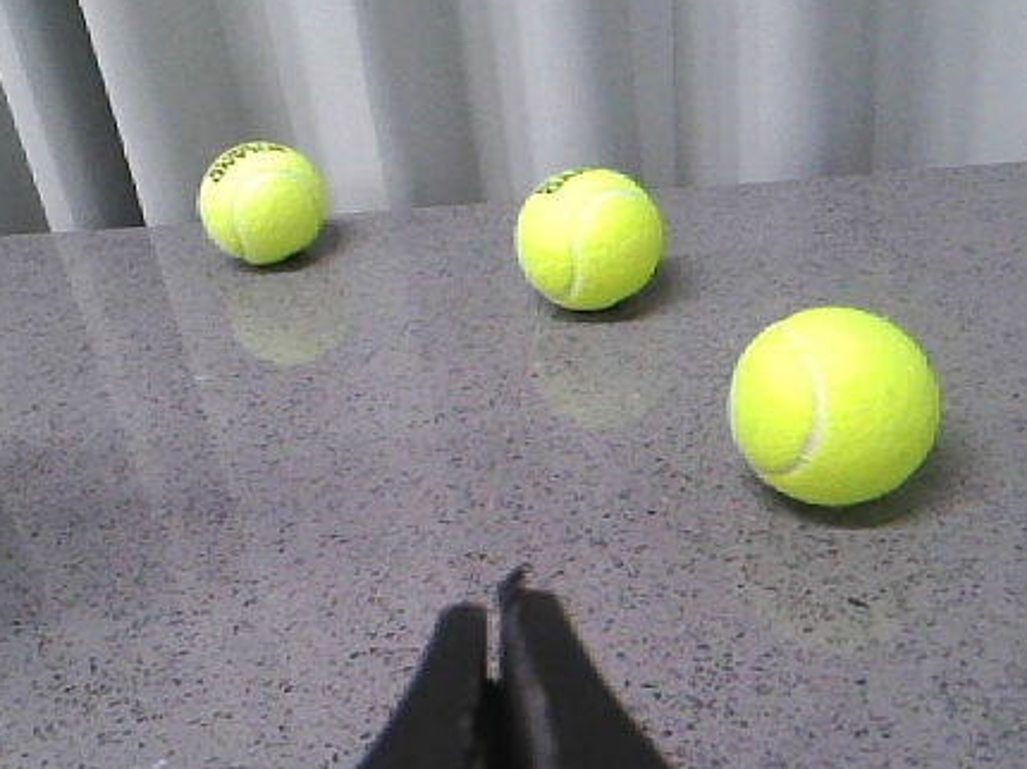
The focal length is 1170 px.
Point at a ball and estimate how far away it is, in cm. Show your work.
Position in the image: (834, 390)
Edge pixels: (729, 407), (939, 407)
Apparent span = 939 - 729 = 210 px
Actual span ≈ 6.5 cm
Depth = focal length * actual span / apparent span = 1170 * 6.5 / 210 = 36.2 cm
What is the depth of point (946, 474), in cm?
40.6
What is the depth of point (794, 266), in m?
0.56
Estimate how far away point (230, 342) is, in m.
0.57
